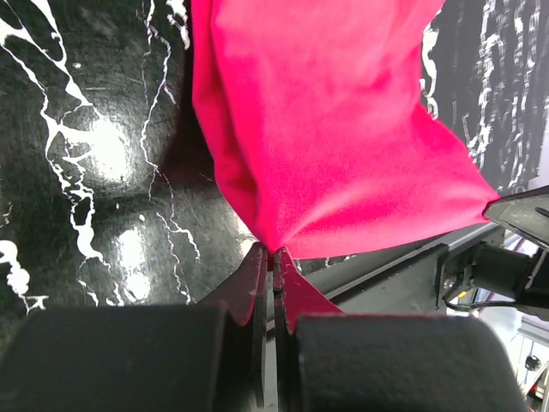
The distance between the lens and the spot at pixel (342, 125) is 22.9 centimeters.
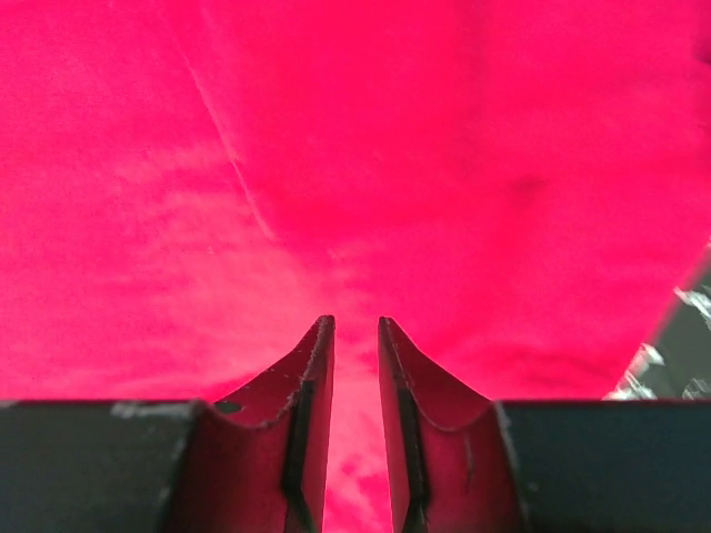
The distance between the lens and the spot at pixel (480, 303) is 20.7 centimeters.
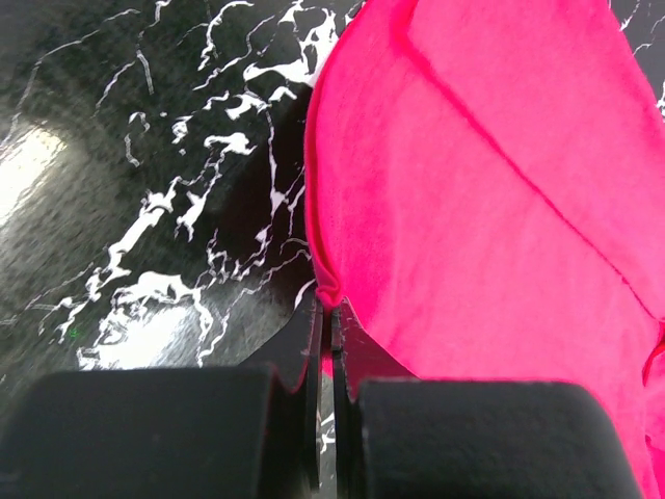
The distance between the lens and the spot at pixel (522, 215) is 29.0 centimeters.
